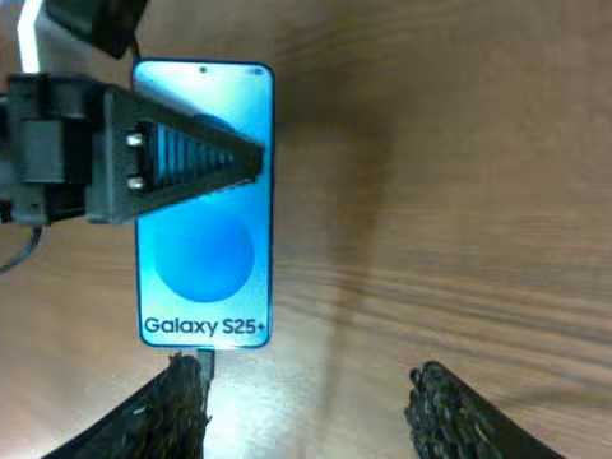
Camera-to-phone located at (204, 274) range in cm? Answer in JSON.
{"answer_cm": 19.7}
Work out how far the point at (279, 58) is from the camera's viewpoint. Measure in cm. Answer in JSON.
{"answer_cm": 29.3}
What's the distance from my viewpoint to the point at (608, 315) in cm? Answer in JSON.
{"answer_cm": 17.1}
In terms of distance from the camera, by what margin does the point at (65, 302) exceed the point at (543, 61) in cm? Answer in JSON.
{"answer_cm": 31.9}
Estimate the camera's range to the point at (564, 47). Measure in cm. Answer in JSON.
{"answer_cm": 18.3}
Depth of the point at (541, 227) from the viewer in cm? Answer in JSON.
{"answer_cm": 18.7}
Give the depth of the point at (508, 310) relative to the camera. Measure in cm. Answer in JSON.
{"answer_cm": 19.6}
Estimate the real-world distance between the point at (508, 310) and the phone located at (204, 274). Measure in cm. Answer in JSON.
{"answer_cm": 14.6}
